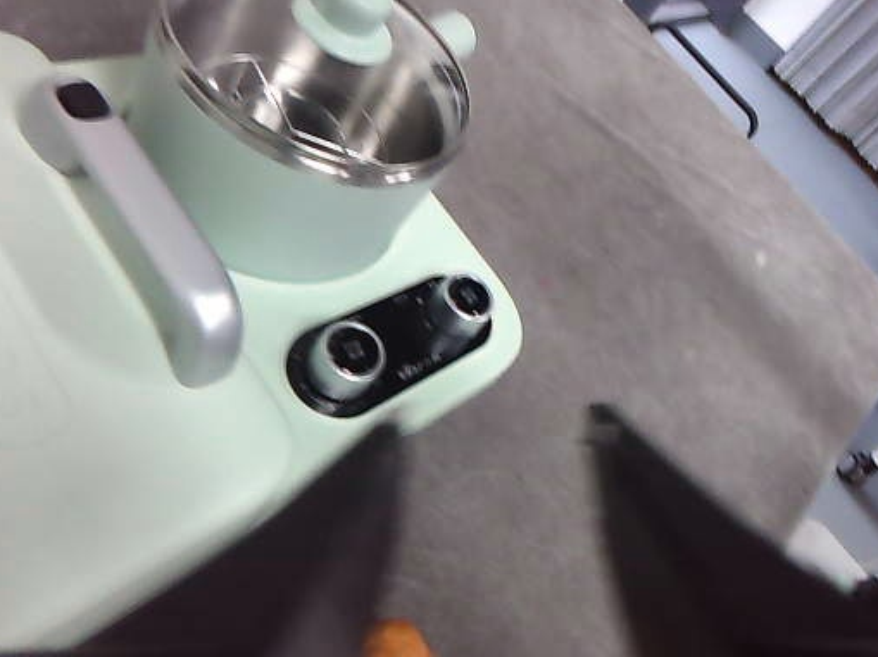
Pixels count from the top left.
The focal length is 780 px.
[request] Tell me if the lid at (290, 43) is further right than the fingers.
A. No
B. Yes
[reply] A.
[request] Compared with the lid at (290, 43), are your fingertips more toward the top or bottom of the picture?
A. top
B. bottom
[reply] B.
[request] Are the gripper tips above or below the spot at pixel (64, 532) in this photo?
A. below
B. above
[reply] B.
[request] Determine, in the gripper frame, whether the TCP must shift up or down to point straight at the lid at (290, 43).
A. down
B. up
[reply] B.
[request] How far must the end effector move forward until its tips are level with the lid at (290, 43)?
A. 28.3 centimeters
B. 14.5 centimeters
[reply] A.
